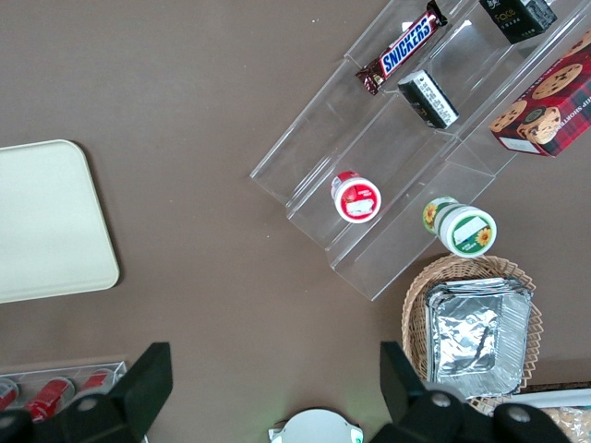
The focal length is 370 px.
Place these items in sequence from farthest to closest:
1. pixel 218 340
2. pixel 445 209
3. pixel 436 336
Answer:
1. pixel 218 340
2. pixel 436 336
3. pixel 445 209

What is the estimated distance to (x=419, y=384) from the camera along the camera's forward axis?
0.11m

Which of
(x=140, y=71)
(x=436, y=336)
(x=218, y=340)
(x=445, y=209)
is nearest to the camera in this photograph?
(x=445, y=209)

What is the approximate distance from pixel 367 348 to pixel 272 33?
55.7 cm

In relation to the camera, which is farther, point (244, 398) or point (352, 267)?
point (244, 398)

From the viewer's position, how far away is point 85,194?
1.895ft

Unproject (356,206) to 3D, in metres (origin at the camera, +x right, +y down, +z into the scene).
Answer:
(0.060, -0.014, 0.397)

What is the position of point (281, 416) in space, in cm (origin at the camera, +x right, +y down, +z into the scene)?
(-3.9, 38.4, 71.4)

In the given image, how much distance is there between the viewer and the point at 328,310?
655 millimetres

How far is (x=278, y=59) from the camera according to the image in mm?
535

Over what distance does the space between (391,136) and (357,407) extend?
1.715ft

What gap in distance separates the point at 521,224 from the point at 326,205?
334 mm

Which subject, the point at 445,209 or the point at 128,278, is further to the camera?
the point at 128,278

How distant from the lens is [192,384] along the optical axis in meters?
0.69

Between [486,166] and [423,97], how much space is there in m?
0.18

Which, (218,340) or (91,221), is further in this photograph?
(218,340)

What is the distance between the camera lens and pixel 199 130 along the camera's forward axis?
1.838ft

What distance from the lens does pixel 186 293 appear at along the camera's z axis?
63.6 centimetres

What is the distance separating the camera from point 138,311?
0.64 m

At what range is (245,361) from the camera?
67.7 cm

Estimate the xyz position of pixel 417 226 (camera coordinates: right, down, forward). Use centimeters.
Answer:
(17.0, 1.1, 53.2)

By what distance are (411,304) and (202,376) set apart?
40.2 centimetres

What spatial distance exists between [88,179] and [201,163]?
6.92 inches
